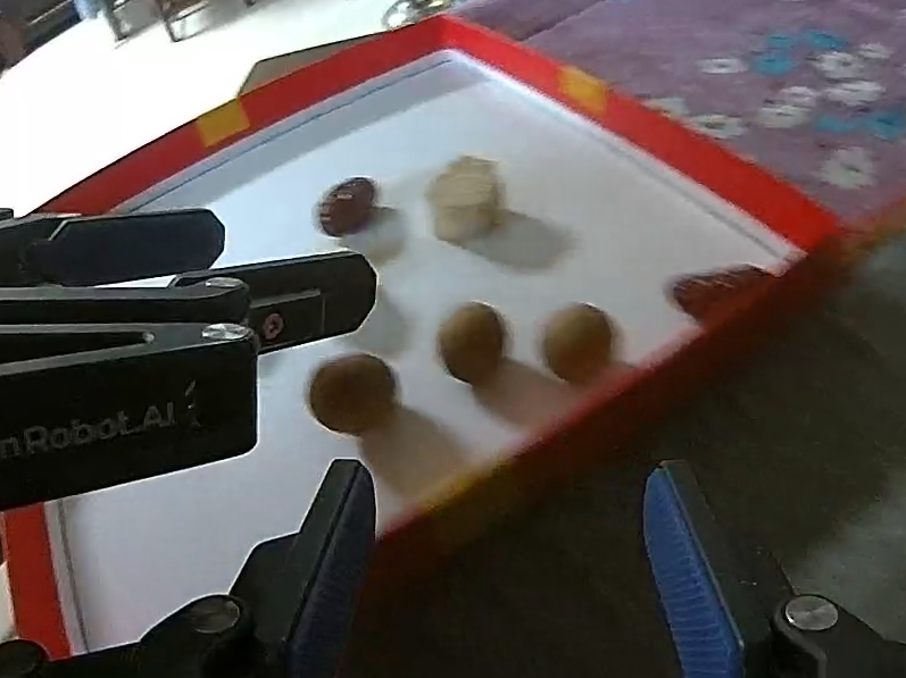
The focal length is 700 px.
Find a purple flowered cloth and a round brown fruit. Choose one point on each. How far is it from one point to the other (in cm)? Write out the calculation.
Purple flowered cloth: pixel (862, 61), depth ≈ 30.5 cm
Round brown fruit: pixel (350, 390), depth ≈ 18.4 cm
Gap in the image plane ≈ 26.6 cm
Depth gap = 30.5 − 18.4 = 12.1 cm
Distance = √(gap in the image plane² + depth gap²) = √(26.6² + 12.1²) = 29.2 cm
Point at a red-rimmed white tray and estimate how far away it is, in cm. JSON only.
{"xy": [621, 200], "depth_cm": 25.4}
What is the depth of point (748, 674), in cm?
6.8
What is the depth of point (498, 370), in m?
0.205
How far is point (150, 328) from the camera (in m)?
0.091
